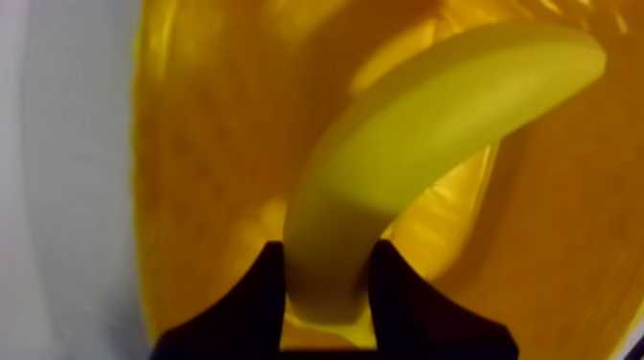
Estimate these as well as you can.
Can you tell how far the surface at (x=26, y=228) is from the camera?
28.4 cm
From the surface at (x=26, y=228), how far is the surface at (x=292, y=125)?
30.3 cm
What's the distance from my viewpoint to the surface at (x=107, y=97)?
23.1 cm
Looking at this photo, what's the depth of the surface at (x=31, y=64)?
23.9 cm
